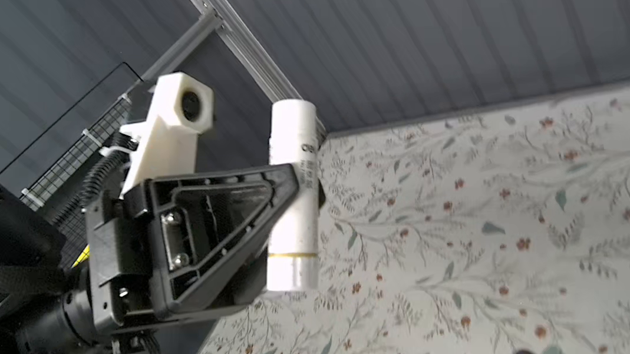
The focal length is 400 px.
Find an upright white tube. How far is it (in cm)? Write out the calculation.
Location: (292, 222)
Endpoints: (290, 292), (298, 99)
Apparent span = √((298 − 290)² + (292 − 99)²) = 193 px
Actual span ≈ 9.0 cm
Distance = focal length × actual span ÷ apparent span = 400 × 9.0 ÷ 193 = 18.7 cm
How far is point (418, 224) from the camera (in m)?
0.60
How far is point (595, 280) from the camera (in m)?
0.40
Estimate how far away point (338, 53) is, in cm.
81.3
